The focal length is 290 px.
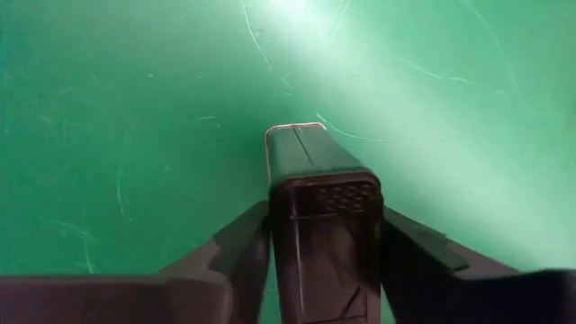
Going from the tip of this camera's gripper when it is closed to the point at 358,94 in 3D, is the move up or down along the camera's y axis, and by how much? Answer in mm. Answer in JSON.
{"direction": "up", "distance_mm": 54}

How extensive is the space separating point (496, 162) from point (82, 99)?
0.222 meters

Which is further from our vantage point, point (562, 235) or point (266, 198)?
point (562, 235)

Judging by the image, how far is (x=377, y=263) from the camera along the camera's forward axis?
81 millimetres

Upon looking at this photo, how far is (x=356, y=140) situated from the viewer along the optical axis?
0.156 meters

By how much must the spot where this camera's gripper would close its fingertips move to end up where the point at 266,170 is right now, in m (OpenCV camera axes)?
(-0.024, -0.015, 0.048)

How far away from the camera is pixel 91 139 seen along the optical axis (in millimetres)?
145

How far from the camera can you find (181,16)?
13.3 cm

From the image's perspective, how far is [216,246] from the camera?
69 millimetres

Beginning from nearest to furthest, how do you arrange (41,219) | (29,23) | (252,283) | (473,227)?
(252,283) < (29,23) < (41,219) < (473,227)

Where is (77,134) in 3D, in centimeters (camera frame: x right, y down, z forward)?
(-10.7, -1.5, 14.4)

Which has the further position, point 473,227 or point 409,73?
point 473,227

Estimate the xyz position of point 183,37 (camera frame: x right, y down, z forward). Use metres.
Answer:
(-0.051, -0.059, 0.135)

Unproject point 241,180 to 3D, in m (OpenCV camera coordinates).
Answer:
(-0.027, 0.009, 0.158)

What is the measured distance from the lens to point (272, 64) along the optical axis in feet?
0.465

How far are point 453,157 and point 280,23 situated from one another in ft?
0.385

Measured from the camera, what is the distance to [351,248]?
0.260ft

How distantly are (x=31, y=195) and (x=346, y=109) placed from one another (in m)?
0.170

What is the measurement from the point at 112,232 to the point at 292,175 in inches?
5.28

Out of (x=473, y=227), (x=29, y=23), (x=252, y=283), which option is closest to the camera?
(x=252, y=283)

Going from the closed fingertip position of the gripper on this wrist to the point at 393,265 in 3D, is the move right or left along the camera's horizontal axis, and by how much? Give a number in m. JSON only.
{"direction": "right", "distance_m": 0.018}

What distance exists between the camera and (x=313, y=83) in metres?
0.146

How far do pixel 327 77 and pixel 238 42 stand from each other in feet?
0.151

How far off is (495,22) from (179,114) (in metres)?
0.164

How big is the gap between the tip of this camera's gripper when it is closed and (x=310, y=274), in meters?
0.032

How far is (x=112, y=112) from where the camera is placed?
0.468ft
